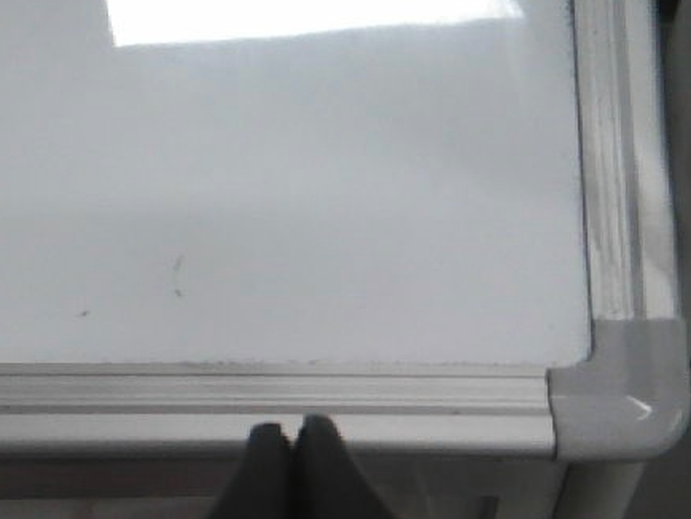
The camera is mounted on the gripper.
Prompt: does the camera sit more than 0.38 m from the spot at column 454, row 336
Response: No

